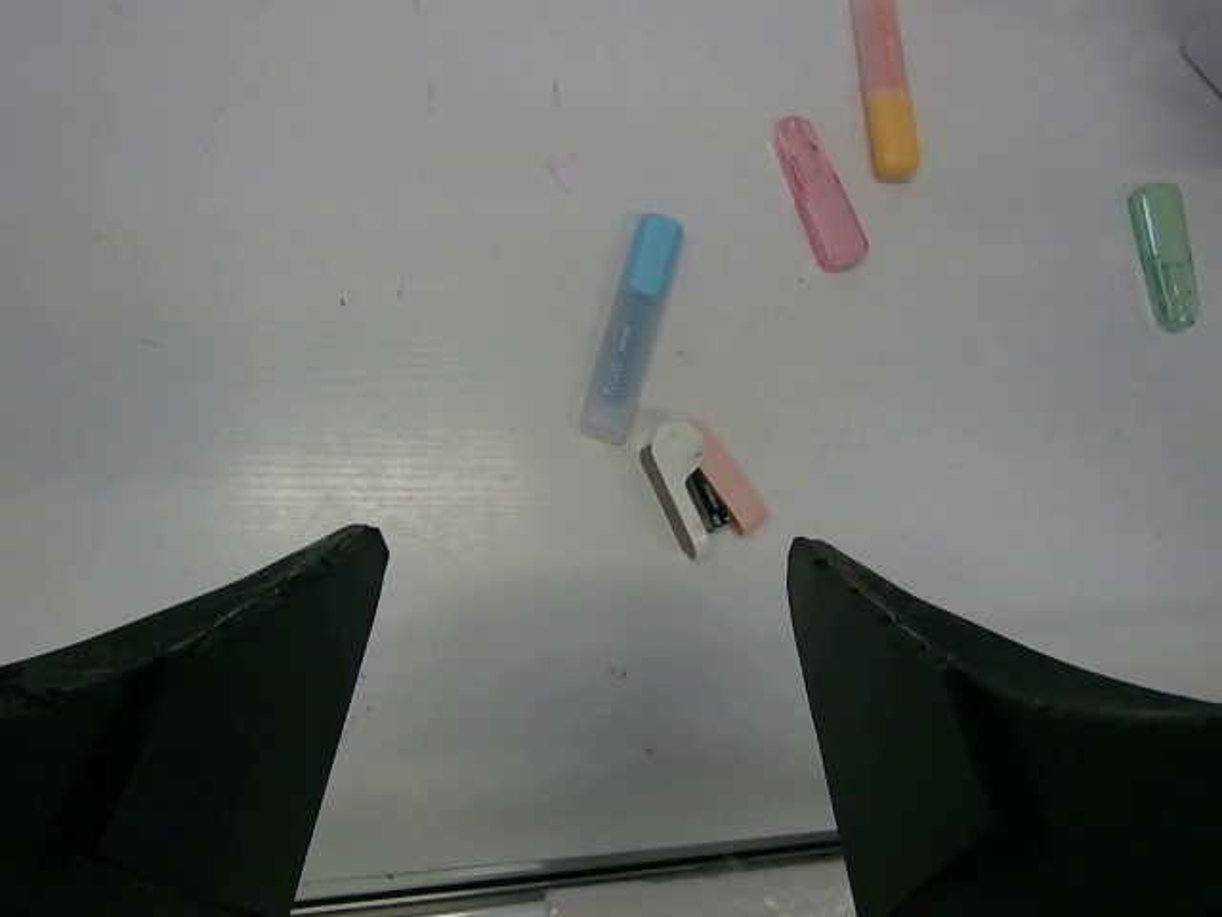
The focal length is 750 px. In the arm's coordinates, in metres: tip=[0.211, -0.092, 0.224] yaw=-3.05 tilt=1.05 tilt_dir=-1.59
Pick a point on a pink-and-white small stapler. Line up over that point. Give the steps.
Pink-and-white small stapler: pixel (707, 495)
Spot straight below the gripper: (521, 568)
Error right in the picture ≈ 0.084 m
Error up in the picture ≈ 0.033 m
Picture right, in the arm's axes = (cos(yaw), sin(yaw)) = (cos(-3.05), sin(-3.05)) = (-0.996, -0.091)
Picture up, in the arm's axes = (-sin(yaw), cos(yaw)) = (0.091, -0.996)
Move = error right × picture right + error up × picture up = 0.084 × (-0.996, -0.091) + 0.033 × (0.091, -0.996) = (-0.081, -0.041) m
Target = tip + move = (0.211, -0.092) + (-0.081, -0.041) = (0.130, -0.133) m
Length of the move = √((-0.081)² + (-0.041)²) = 0.091 m
Already lined up (within 0.02 m)? 0.091 ≥ 0.02, so no
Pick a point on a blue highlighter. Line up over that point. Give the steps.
Blue highlighter: pixel (617, 381)
Spot straight below the gripper: (521, 568)
Error right in the picture ≈ 0.043 m
Error up in the picture ≈ 0.089 m
Picture right, in the arm's axes = (cos(yaw), sin(yaw)) = (cos(-3.05), sin(-3.05)) = (-0.996, -0.091)
Picture up, in the arm's axes = (-sin(yaw), cos(yaw)) = (0.091, -0.996)
Move = error right × picture right + error up × picture up = 0.043 × (-0.996, -0.091) + 0.089 × (0.091, -0.996) = (-0.035, -0.093) m
Target = tip + move = (0.211, -0.092) + (-0.035, -0.093) = (0.176, -0.185) m
Length of the move = √((-0.035)² + (-0.093)²) = 0.099 m
Already lined up (within 0.02 m)? 0.099 ≥ 0.02, so no
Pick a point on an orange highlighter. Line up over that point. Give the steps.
Orange highlighter: pixel (888, 113)
Spot straight below the gripper: (521, 568)
Error right in the picture ≈ 0.188 m
Error up in the picture ≈ 0.240 m
Picture right, in the arm's axes = (cos(yaw), sin(yaw)) = (cos(-3.05), sin(-3.05)) = (-0.996, -0.091)
Picture up, in the arm's axes = (-sin(yaw), cos(yaw)) = (0.091, -0.996)
Move = error right × picture right + error up × picture up = 0.188 × (-0.996, -0.091) + 0.240 × (0.091, -0.996) = (-0.165, -0.256) m
Target = tip + move = (0.211, -0.092) + (-0.165, -0.256) = (0.046, -0.348) m
Length of the move = √((-0.165)² + (-0.256)²) = 0.305 m
Already lined up (within 0.02 m)? 0.305 ≥ 0.02, so no
